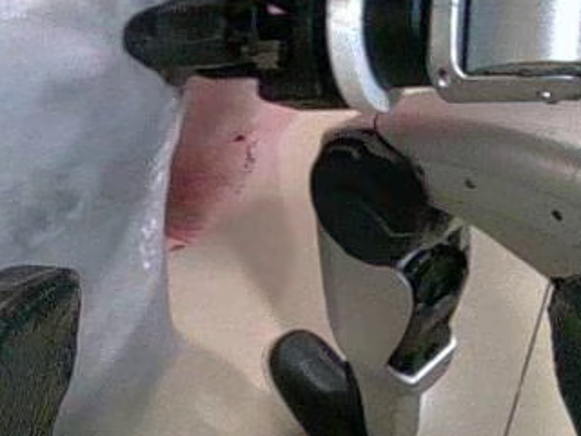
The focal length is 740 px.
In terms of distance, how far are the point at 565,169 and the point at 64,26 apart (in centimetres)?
21.9

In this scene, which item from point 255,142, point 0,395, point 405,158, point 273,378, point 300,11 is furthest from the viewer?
point 273,378

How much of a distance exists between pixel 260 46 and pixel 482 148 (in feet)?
0.452

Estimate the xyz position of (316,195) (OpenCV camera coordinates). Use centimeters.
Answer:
(1.6, -1.3, 44.2)

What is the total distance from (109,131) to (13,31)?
0.184 feet

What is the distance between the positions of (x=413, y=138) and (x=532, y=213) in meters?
0.078

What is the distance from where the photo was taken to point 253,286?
0.733 m

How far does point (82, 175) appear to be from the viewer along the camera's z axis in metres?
0.318

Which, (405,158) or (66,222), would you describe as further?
(405,158)

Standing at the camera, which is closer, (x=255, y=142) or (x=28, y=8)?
(x=28, y=8)

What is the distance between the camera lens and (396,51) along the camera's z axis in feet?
0.851

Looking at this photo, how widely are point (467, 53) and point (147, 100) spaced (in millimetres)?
139

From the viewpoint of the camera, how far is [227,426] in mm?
682

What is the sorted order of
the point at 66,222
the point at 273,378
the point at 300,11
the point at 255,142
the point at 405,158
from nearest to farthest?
1. the point at 300,11
2. the point at 66,222
3. the point at 405,158
4. the point at 255,142
5. the point at 273,378

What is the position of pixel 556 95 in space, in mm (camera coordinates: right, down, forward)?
(86, -40, 246)

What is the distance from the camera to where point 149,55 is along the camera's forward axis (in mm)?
306

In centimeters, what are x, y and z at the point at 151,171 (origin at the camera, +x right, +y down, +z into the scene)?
(-6.6, -2.2, 35.3)

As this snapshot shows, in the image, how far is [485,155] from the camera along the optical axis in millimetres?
362

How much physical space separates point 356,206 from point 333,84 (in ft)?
0.517

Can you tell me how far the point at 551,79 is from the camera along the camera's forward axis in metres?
0.238

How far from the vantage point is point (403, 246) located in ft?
1.370

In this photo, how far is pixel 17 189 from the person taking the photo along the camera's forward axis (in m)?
0.301
